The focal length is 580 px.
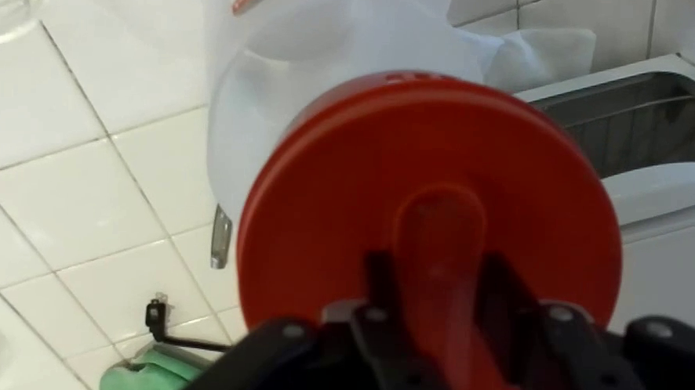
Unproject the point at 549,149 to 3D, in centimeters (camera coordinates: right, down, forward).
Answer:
(5.5, -1.2, 16.0)

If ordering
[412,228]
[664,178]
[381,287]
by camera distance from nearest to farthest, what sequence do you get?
1. [381,287]
2. [412,228]
3. [664,178]

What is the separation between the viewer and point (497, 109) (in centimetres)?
15.5

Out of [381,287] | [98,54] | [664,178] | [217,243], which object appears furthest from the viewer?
[217,243]

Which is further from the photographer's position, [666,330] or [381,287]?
[381,287]

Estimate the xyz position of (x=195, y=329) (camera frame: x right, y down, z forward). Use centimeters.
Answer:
(-16.0, 14.2, 59.7)

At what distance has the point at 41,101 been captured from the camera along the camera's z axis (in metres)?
0.428

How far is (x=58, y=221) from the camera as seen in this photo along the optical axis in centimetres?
49.0

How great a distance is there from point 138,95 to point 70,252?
172 millimetres

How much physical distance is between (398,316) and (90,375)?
23.06 inches

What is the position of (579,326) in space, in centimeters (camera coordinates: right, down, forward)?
(4.9, 2.8, 12.2)

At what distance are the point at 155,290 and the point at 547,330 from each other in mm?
496

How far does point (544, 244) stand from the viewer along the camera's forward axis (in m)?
0.172

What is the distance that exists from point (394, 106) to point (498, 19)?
342mm

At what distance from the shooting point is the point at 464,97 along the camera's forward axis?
15.4cm

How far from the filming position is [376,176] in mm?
161

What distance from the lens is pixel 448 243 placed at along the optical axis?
0.533 ft

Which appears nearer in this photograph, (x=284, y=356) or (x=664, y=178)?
(x=284, y=356)

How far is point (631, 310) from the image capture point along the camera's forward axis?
36.9cm

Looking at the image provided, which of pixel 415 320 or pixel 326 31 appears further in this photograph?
pixel 326 31

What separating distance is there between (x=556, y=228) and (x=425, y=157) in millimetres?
46

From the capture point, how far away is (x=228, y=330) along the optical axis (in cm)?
60.8

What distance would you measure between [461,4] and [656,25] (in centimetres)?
17.3
